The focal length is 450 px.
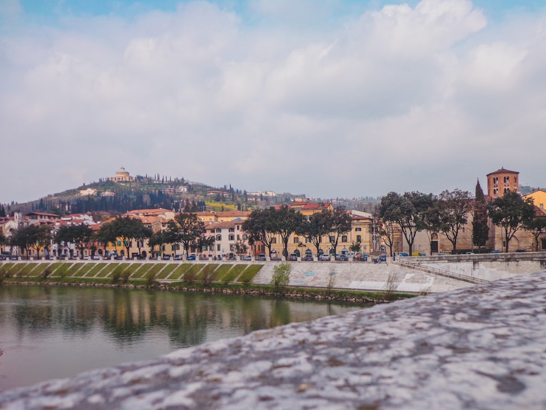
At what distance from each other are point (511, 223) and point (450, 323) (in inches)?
2456

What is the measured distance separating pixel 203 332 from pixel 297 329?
3283 centimetres

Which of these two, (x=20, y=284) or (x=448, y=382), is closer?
(x=448, y=382)

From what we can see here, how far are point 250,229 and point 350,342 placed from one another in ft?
246

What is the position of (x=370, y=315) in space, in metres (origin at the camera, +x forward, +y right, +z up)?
(6.34, 1.38, -1.57)

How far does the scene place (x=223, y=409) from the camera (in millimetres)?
3528

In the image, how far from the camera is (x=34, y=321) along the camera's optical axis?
4309cm

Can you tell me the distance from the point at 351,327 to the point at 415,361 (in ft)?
4.71

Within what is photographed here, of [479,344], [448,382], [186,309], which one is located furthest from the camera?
[186,309]

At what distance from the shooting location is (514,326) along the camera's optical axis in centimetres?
532

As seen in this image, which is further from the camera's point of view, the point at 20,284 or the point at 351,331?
the point at 20,284

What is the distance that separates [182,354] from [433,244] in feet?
256

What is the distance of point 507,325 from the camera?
5386 millimetres

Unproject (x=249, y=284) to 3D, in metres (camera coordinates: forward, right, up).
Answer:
(62.70, -3.25, -10.99)

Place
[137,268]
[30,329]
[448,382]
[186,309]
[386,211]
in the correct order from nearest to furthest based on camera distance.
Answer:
[448,382], [30,329], [186,309], [386,211], [137,268]

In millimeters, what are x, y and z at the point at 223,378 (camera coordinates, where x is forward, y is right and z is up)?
(4141, -448, -1586)

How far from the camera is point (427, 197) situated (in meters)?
67.0

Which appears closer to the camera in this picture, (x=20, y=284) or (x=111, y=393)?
(x=111, y=393)

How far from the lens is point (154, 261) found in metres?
80.6

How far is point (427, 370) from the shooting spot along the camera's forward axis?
163 inches

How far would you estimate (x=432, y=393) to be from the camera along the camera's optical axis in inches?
145

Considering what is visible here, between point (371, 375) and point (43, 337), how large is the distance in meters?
38.6

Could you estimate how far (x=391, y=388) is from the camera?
3.81 metres
